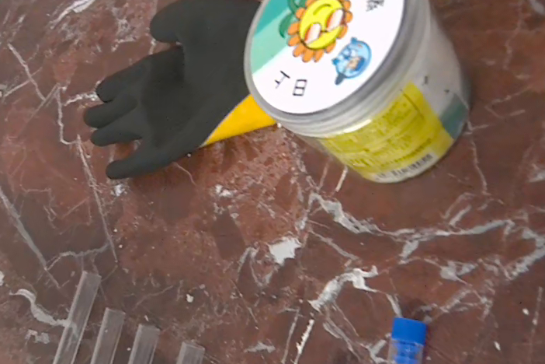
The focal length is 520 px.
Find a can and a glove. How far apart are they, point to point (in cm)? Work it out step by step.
Can: pixel (355, 75), depth: about 21.4 cm
Glove: pixel (178, 102), depth: about 38.6 cm
Offset across the image: about 8.9 cm
Depth offset = 38.6 - 21.4 = 17.2 cm
Total distance = sqrt(offset across the image^2 + depth offset^2) = sqrt(8.9^2 + 17.2^2) = 19.4 cm
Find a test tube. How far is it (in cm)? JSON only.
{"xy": [85, 293], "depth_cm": 42.2}
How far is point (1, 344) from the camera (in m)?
0.485
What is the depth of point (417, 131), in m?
0.245
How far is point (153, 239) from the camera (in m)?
0.393
